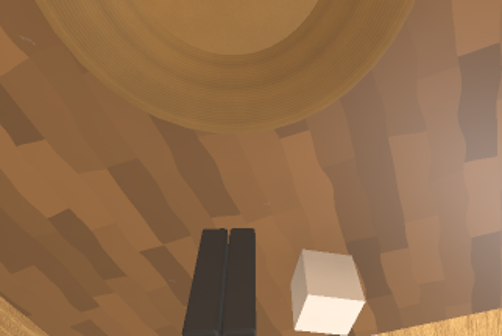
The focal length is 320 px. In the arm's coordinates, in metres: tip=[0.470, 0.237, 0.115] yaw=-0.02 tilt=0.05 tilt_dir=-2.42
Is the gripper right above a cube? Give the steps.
Cube: at (326, 292)
Going straight down, the gripper lands at: (240, 151)
Error right in the picture ≈ 0.054 m
Error up in the picture ≈ -0.082 m
Picture right, in the arm's axes = (cos(yaw), sin(yaw)) = (cos(-0.02), sin(-0.02)) = (1.000, -0.020)
Picture up, in the arm's axes = (-sin(yaw), cos(yaw)) = (0.020, 1.000)
Move = error right × picture right + error up × picture up = 0.054 × (1.000, -0.020) + (-0.082) × (0.020, 1.000) = (0.052, -0.083) m
Goal = tip + move = (0.470, 0.237) + (0.052, -0.083) = (0.522, 0.154) m
Distance to move = √(0.052² + (-0.083)²) = 0.098 m
Lined up (within 0.02 m)? 0.098 ≥ 0.02, so no
